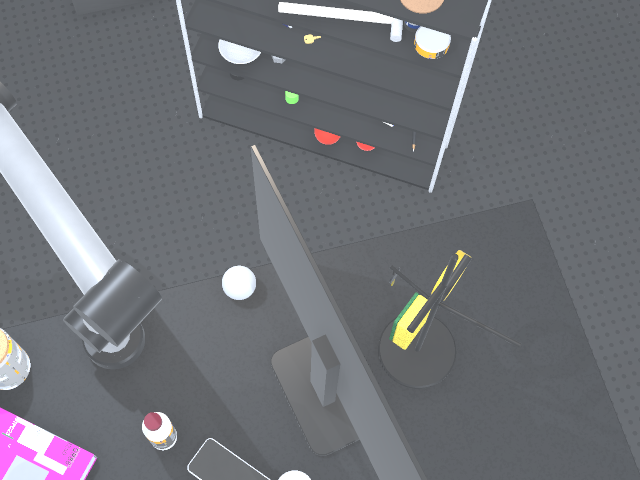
Query: Next: depth of the point at (195, 277) minus depth of the point at (122, 276). Tell me briefly.
Result: 1.36 m, approximately.
Query: Are the camera and the bottle at (159, 430) separated by more than 2 m? (Y/N)
Result: N
Query: the depth at the ball at (239, 282)? Answer in a sentence.
Result: The depth is 1.82 m.
Query: What's the z-distance of the sponge at (405, 321) from the camera? Tell me briefly.
Result: 1.47 m or so.
